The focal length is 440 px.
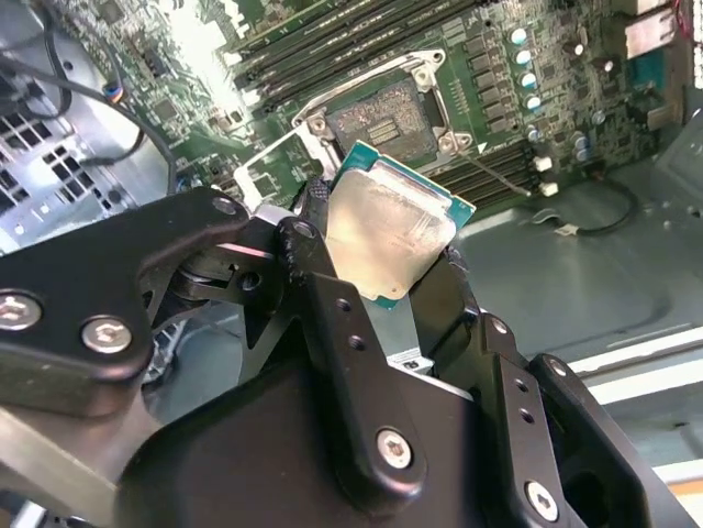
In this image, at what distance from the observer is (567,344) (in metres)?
0.214

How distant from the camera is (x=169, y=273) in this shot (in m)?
0.087

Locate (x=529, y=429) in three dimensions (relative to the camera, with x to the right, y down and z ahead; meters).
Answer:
(0.034, 0.031, 0.081)

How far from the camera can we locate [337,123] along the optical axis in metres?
0.278

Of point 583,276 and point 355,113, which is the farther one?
point 355,113

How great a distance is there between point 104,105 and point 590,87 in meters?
0.314

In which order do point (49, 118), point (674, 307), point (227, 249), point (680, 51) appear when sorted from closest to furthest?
point (227, 249), point (674, 307), point (680, 51), point (49, 118)

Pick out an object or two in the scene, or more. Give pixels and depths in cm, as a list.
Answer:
- cpu [390, 237]: 14.3 cm

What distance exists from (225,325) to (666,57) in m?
0.346

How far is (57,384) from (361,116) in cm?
25.0

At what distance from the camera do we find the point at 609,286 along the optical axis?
0.231 meters

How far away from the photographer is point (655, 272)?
223 millimetres

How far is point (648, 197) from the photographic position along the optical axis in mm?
259

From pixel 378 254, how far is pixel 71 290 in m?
0.099

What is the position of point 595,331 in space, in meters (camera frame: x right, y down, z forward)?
(0.122, 0.034, 0.214)

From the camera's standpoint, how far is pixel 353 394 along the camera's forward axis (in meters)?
0.067

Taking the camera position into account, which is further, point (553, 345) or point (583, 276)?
point (583, 276)

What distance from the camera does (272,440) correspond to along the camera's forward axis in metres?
0.062
